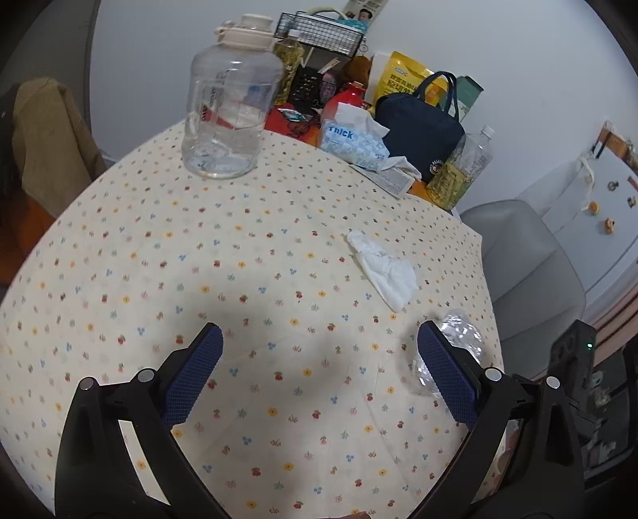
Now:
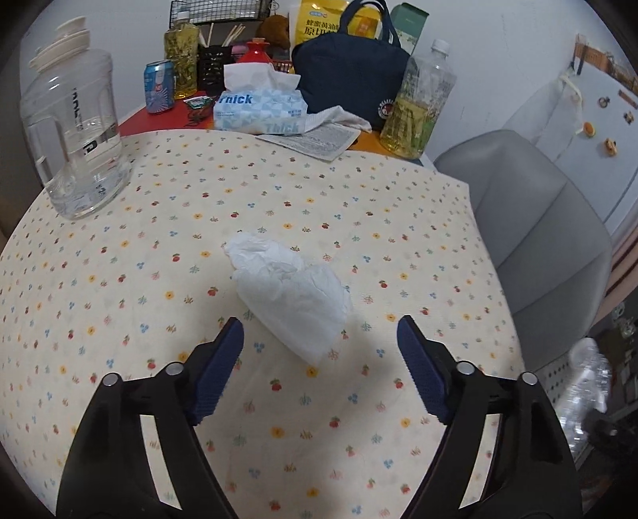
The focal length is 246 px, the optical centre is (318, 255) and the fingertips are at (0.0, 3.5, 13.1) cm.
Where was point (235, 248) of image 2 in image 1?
[354, 238]
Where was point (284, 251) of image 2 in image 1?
[379, 248]
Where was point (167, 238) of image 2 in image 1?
[304, 219]
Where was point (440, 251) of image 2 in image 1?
[458, 274]
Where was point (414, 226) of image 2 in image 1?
[445, 255]
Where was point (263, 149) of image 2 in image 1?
[355, 176]
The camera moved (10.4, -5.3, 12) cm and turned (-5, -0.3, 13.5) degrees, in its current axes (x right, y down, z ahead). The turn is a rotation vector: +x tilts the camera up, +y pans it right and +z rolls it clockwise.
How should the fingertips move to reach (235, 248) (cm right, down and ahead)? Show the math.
Match in image 1: (354, 238)
Lens distortion: small
Without the rotation = (354, 238) rotated by (5, 0.3, -13.5) degrees = (348, 208)
Shift in x = 348 - 235 = 113 px
Pixels from centre = 348 - 318 = 30 px
Depth = (focal length × move right - pixels from centre × move ahead) / shift = (246 × 10.4 - 30 × 12) / 113 = (2558.4 - 360) / 113 = 2198.4 / 113 = 19.5 cm
Right of the camera ≈ -6.9 cm
Down from the camera ≈ -0.6 cm
From the fingertips = (right, down, depth) - fingertips = (-6.9, -0.6, 19.5) - (0.0, 3.5, 13.1) = (-6.9, -4.1, 6.4) cm
If I closed now, would that point be between the fingertips? no
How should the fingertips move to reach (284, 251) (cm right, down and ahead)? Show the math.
Match in image 1: (379, 248)
Lens distortion: small
Without the rotation = (379, 248) rotated by (5, 0.3, -13.5) degrees = (375, 212)
Shift in x = 375 - 284 = 91 px
Pixels from centre = 375 - 318 = 57 px
Depth = (focal length × move right - pixels from centre × move ahead) / shift = (246 × 10.4 - 57 × 12) / 91 = (2558.4 - 684) / 91 = 1874.4 / 91 = 20.6 cm
Right of the camera = (x - centre x) × depth / focal length = (284 - 318) × 20.6 / 246 = -2.8 cm
Down from the camera = (y - centre y) × depth / focal length = (251 - 255) × 20.6 / 246 = -0.3 cm
From the fingertips = (right, down, depth) - fingertips = (-2.8, -0.3, 20.6) - (0.0, 3.5, 13.1) = (-2.8, -3.8, 7.5) cm
If I closed now, would that point be between the fingertips? no
